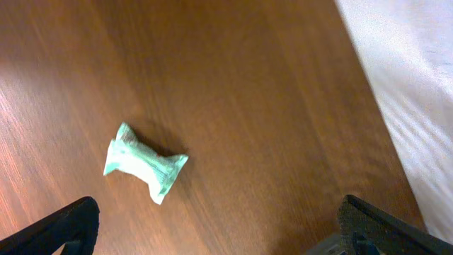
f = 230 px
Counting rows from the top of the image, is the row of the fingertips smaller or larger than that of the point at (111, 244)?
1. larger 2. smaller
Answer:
2
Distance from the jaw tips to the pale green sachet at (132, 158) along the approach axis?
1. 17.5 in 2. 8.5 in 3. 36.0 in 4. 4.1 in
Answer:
2
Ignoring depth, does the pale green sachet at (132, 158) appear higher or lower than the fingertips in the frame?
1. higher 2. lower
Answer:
1
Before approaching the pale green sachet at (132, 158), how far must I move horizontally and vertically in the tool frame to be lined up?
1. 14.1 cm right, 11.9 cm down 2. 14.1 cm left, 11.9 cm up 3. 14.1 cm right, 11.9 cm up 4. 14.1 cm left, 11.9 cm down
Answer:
4
